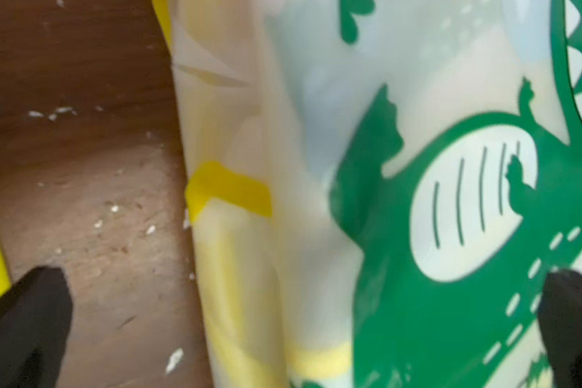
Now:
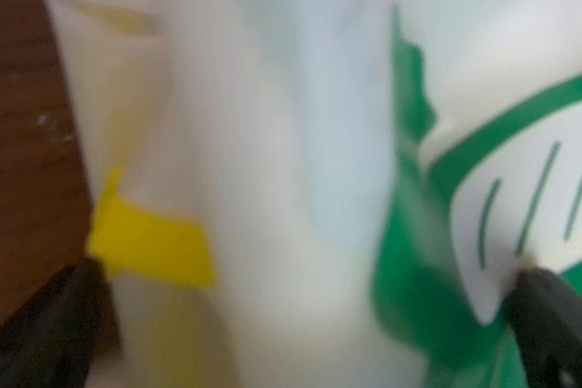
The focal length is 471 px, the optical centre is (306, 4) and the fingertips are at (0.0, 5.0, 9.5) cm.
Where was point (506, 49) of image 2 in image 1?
[430, 105]
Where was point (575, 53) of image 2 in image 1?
[462, 107]
